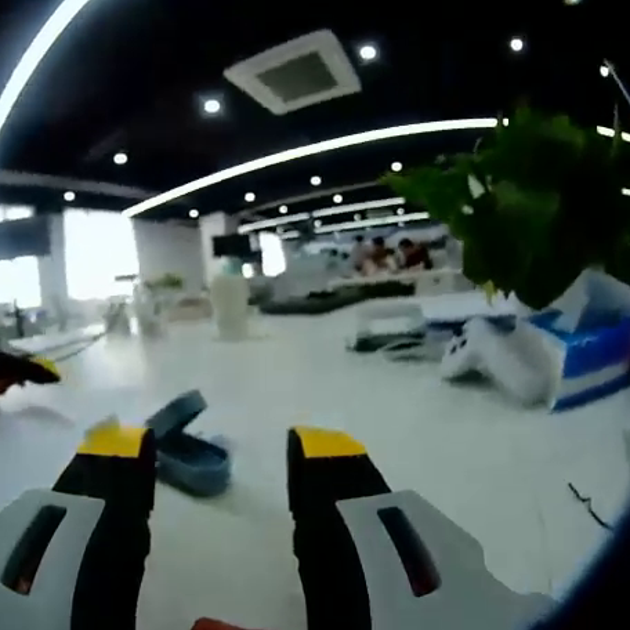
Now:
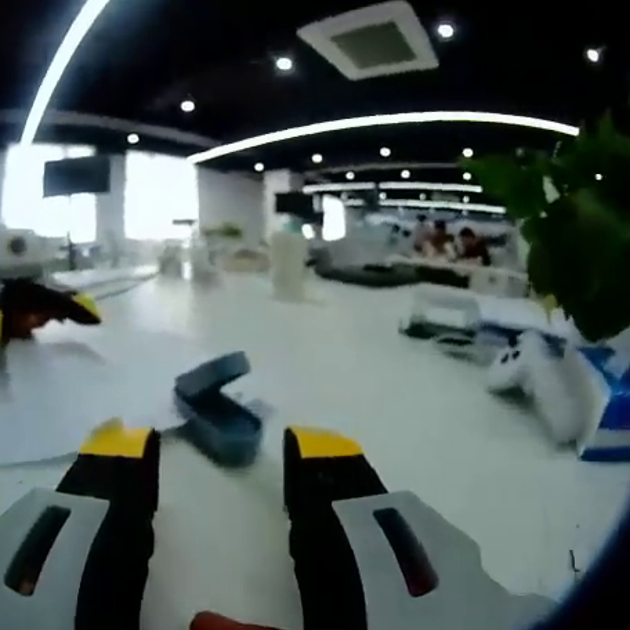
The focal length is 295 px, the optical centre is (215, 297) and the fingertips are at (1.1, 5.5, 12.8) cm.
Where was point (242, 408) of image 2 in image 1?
[207, 443]
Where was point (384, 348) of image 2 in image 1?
[334, 367]
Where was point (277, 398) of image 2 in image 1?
[237, 432]
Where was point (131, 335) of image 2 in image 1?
[89, 393]
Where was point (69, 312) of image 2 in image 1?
[29, 375]
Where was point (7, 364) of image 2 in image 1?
out of view
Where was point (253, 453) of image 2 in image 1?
[224, 484]
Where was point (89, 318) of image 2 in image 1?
[49, 377]
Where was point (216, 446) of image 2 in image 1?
[187, 480]
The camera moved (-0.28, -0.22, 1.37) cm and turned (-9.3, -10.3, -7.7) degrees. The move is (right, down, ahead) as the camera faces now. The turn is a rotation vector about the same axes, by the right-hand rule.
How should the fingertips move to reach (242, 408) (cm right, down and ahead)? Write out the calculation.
Same point in image 1: (207, 443)
Lens distortion: too large to triangulate
Depth by eye: about 14.9 cm
Right of the camera: about 1.4 cm
Down from the camera: about 5.9 cm
From the fingertips = (right, down, depth) - fingertips = (1.4, 5.9, 14.9) - (1.1, 5.5, 12.8) = (0.3, 0.4, 2.1) cm
Between the fingers? no
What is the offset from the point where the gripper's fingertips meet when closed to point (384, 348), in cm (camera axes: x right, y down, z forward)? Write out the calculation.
Same point in image 1: (334, 367)
Lens distortion: too large to triangulate
Depth by eye: about 29.3 cm
Right of the camera: about 19.3 cm
Down from the camera: about 5.9 cm
From the fingertips = (right, down, depth) - fingertips = (19.3, 5.9, 29.3) - (1.1, 5.5, 12.8) = (18.2, 0.4, 16.5) cm
Between the fingers? no
